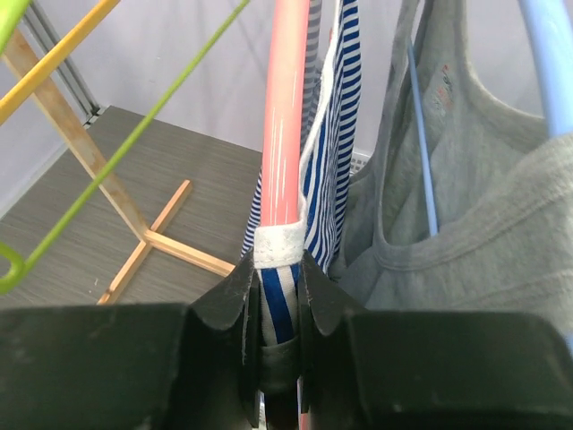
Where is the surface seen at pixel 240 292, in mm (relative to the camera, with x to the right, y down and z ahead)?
(-13, 21, 93)

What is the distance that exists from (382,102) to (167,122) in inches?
18.88

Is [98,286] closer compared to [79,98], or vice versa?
[98,286]

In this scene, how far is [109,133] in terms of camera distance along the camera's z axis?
761mm

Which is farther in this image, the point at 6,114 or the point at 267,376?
the point at 6,114

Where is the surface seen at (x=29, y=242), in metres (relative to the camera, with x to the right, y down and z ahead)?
(-0.465, 0.050, 0.623)

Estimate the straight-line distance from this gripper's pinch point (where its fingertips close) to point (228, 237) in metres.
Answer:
0.495

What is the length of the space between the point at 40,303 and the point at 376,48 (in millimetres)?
646

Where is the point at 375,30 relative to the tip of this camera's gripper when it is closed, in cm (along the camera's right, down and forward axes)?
(11.6, -25.4, 29.8)

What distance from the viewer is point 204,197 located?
677 millimetres

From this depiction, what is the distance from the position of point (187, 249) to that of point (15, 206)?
36.9cm

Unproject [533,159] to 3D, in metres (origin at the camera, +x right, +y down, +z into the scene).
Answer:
(0.067, -0.015, 0.095)

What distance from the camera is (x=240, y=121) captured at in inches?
27.06

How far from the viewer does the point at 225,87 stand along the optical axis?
62.9cm

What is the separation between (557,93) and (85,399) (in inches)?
4.56

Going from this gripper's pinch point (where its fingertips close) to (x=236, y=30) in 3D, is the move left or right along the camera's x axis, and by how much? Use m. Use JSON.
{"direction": "left", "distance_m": 0.074}

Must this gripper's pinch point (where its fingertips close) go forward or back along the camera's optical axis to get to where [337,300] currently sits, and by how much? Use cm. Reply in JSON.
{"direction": "back", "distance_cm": 6.2}

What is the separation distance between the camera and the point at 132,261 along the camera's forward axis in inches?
22.94

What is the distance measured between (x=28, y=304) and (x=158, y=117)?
440 millimetres

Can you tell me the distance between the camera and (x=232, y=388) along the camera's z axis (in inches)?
2.37

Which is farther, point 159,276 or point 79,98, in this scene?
point 79,98

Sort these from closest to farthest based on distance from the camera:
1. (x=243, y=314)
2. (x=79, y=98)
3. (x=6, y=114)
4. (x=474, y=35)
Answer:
(x=243, y=314) → (x=6, y=114) → (x=474, y=35) → (x=79, y=98)

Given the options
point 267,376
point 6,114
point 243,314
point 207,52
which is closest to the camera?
point 243,314

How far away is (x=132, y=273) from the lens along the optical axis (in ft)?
1.930

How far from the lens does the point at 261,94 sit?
2.001 ft

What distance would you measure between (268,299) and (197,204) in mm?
587

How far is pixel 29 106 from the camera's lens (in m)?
0.701
